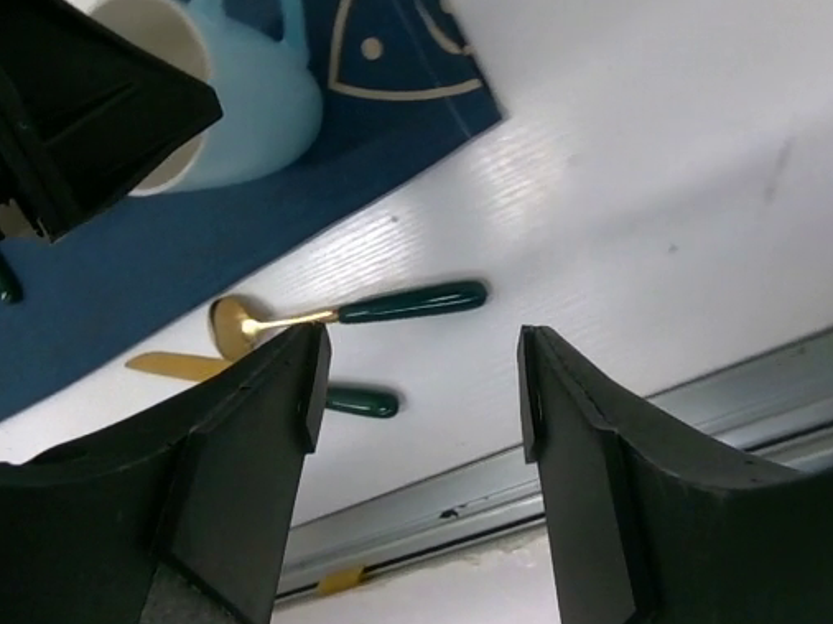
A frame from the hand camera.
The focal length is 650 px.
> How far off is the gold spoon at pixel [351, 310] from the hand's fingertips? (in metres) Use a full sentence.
The straight-line distance between the gripper tips and the gold spoon at pixel [351, 310] is 0.206 metres.
